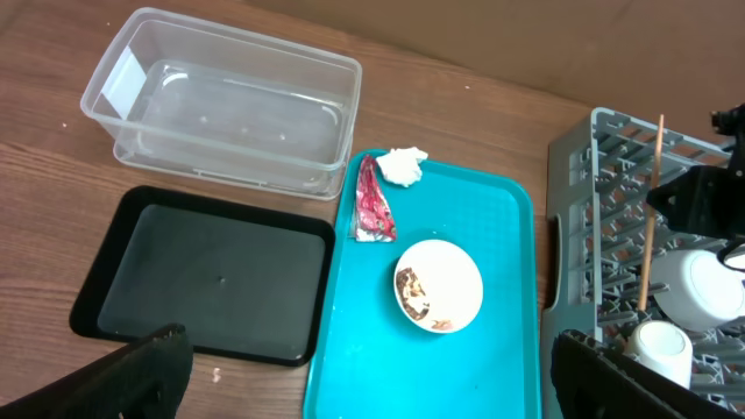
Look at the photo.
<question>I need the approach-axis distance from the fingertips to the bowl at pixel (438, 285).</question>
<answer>Around 34.9 centimetres</answer>
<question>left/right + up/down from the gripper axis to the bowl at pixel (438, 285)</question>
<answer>Right: 8.8 centimetres / down: 24.7 centimetres</answer>
